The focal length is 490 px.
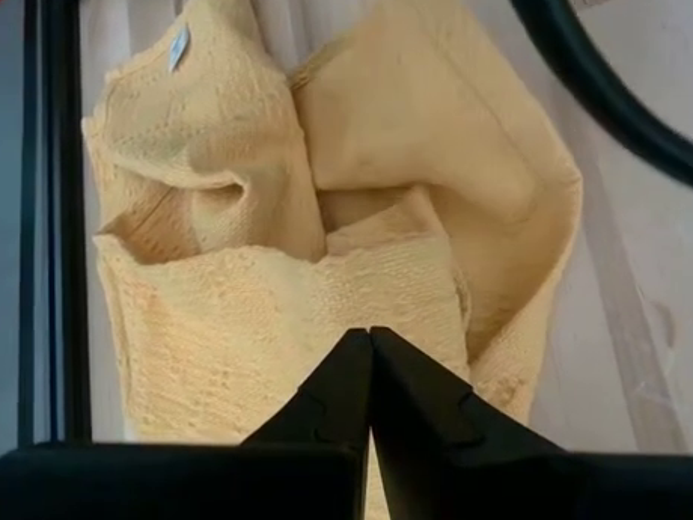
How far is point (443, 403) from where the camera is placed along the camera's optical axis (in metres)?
0.070

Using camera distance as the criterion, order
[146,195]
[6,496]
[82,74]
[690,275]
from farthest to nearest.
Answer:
[82,74]
[146,195]
[690,275]
[6,496]

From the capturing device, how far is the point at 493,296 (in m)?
0.215

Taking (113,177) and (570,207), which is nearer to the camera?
(570,207)

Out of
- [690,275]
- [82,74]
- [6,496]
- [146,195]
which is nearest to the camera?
[6,496]

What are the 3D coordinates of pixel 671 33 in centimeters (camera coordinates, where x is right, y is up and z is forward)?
(13.9, 9.7, 22.0)

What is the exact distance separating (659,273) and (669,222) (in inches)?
0.85

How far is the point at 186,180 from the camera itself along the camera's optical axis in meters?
0.226

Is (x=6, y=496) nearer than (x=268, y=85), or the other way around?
(x=6, y=496)

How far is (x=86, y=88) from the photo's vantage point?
36.3 centimetres

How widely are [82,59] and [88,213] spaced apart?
13.2 centimetres

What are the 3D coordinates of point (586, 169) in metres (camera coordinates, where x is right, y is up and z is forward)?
(0.105, 0.040, 0.222)

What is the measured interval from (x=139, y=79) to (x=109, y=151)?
71 mm

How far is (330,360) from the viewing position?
3.33 inches

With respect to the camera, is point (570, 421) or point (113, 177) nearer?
point (570, 421)

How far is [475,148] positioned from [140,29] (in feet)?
0.907

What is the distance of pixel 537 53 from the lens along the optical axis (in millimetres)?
240

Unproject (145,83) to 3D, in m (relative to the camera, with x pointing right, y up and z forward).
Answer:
(-0.136, 0.119, 0.321)

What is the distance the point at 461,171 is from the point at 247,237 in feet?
0.322

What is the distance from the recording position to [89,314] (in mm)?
318

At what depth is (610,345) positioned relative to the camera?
0.675 ft

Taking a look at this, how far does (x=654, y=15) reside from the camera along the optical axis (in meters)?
0.224

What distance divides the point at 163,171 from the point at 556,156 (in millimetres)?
179
